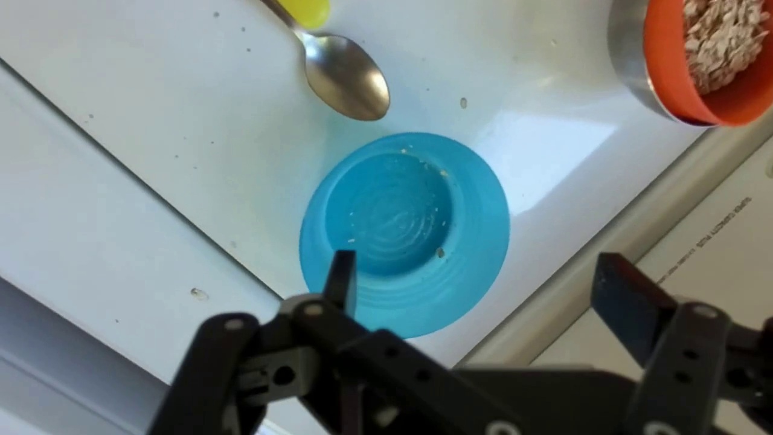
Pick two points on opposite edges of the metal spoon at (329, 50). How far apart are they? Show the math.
Actual size ≈ 2.8 cm
Opposite edges: (306, 74), (343, 37)
Size in the image = √((343 - 306)² + (74 - 37)²) = 52 px
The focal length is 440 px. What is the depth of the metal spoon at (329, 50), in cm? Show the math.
Depth = focal length × actual size / size in the image = 440 × 2.8 / 52 = 23.7 cm
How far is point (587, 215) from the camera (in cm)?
33.0
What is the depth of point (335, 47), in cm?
23.5
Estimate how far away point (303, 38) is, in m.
0.234
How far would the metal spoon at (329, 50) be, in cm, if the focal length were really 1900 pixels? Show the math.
Depth = focal length × actual size / size in the image = 1900 × 2.8 / 52 = 102.3 cm
